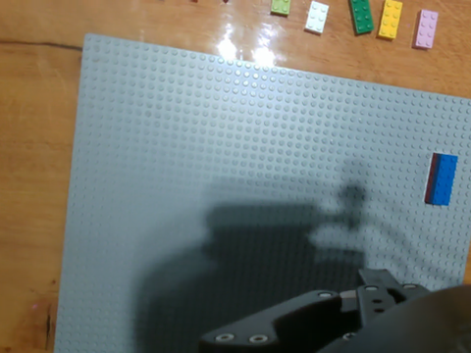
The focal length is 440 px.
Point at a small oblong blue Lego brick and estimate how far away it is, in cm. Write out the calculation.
Position in the image: (444, 178)
Endpoints: (438, 204), (445, 155)
Size in pixels = sqrt((445 - 438)**2 + (204 - 155)**2) = 49 px
True size ~ 4.6 cm
Depth = focal length * true size / size in pixels = 440 * 4.6 / 49 = 41.3 cm
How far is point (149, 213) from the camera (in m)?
0.403
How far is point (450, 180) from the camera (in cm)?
42.1
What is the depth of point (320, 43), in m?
0.408
